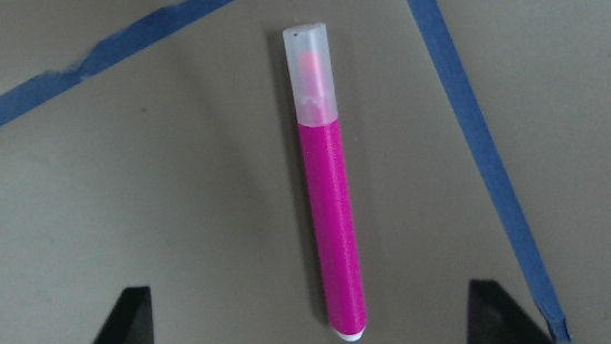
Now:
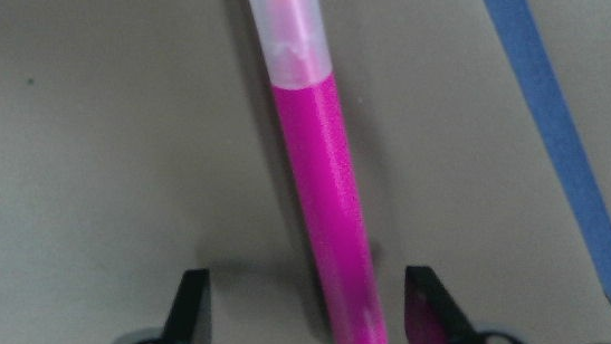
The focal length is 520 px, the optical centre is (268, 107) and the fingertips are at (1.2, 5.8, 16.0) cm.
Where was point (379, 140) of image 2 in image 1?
[367, 167]
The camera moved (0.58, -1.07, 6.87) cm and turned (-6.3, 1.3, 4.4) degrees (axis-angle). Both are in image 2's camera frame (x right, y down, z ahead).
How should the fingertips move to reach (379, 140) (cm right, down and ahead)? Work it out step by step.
Match in image 1: (367, 167)
Lens distortion: small
Without the rotation = (367, 167) rotated by (6.3, -1.3, -4.4) degrees = (356, 102)
Disparity in y = 102 − 140 = -38 px
Pixels from centre = 102 − 107 = -5 px
Depth = (focal length × move down − pixels from centre × move ahead) ÷ disparity = (520 × (-1.07) − (-5) × 6.87) ÷ (-38) = (-556.4 − (-34.35)) ÷ (-38) = -522.05 ÷ (-38) = 13.7 cm
Right of the camera = (x − centre x) × depth ÷ focal length = (379 − 268) × 13.7 ÷ 520 = 2.9 cm
Down from the camera = (y − centre y) × depth ÷ focal length = (140 − 107) × 13.7 ÷ 520 = 0.9 cm
From the fingertips = (right, down, depth) − fingertips = (2.9, 0.9, 13.7) − (1.2, 5.8, 16.0) = (1.7, -4.9, -2.3) cm
If I closed now, would that point be between the fingertips? no
